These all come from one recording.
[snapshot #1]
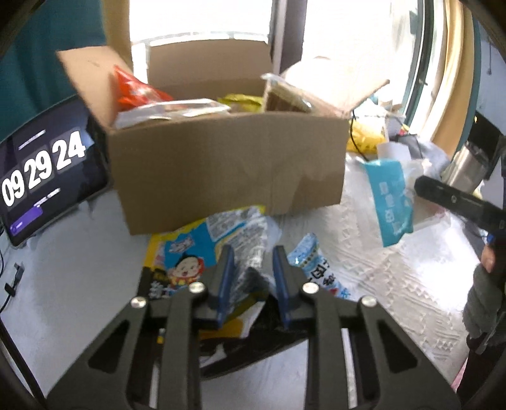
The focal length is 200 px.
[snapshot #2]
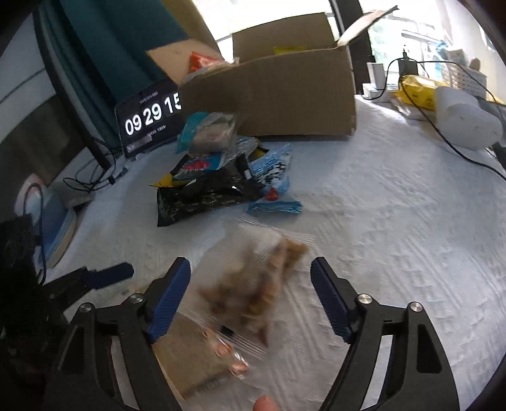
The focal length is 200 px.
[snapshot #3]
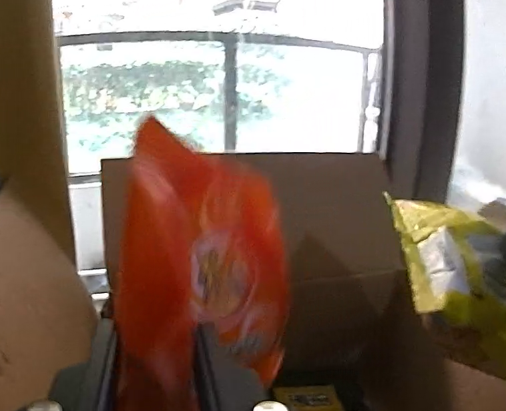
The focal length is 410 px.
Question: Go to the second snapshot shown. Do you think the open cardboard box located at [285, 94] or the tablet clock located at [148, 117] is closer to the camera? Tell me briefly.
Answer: The open cardboard box is nearer.

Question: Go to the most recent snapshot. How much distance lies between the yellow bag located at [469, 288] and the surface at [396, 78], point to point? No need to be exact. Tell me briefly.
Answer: It comes to 11 inches.

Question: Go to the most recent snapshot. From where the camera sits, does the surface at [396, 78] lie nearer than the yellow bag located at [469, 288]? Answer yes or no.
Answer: no

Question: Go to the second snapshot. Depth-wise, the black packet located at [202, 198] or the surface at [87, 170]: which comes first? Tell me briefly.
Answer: Closer: the black packet located at [202, 198]

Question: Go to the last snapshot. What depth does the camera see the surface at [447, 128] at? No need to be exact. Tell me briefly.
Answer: Maybe 15 inches.

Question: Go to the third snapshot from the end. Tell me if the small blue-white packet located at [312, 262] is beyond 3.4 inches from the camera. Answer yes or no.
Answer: yes

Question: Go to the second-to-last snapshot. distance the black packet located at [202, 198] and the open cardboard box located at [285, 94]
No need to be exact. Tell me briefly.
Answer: Best guess: 6 inches.

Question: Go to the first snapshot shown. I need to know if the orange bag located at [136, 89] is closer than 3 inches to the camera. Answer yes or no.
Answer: no

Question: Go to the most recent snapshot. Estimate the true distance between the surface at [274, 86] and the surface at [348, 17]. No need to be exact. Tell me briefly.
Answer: roughly 22 inches

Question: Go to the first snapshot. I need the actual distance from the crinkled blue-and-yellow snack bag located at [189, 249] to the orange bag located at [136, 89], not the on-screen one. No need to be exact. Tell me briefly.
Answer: The distance is about 8 inches.

